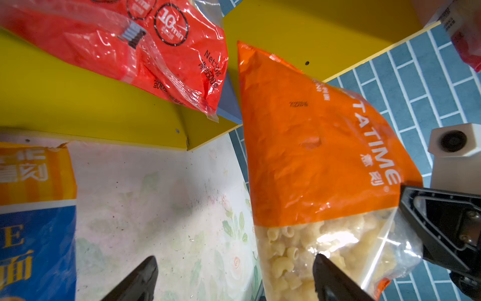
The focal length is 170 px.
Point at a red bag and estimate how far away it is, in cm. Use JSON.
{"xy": [164, 52], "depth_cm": 12.3}
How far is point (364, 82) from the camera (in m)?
0.488
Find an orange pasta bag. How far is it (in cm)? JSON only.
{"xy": [329, 162], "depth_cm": 14.7}
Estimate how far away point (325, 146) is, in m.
0.152
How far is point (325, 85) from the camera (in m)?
0.183
